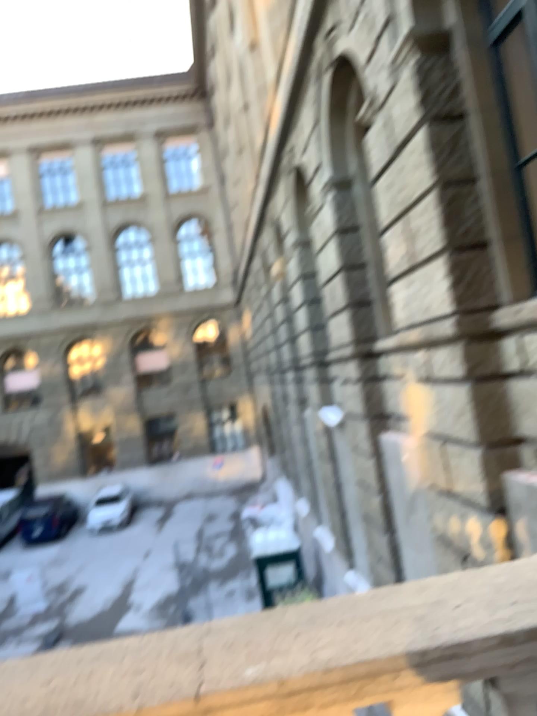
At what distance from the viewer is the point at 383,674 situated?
114 cm

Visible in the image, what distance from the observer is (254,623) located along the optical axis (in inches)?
52.8

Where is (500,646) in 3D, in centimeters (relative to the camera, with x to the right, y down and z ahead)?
(47, 59, 120)

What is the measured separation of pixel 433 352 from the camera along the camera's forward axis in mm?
4891

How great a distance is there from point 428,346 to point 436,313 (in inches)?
12.0

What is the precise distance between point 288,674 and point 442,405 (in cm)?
406

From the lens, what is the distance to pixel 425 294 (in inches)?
195

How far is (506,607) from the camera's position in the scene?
3.93ft

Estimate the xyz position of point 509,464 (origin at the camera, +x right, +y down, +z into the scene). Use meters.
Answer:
(1.83, 0.86, 4.56)

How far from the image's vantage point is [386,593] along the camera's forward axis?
4.50 ft

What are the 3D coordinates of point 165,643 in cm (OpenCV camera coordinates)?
(-22, 64, 133)

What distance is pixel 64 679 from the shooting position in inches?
46.6

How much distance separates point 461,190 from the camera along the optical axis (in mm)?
4746

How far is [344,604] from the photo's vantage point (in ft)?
4.30
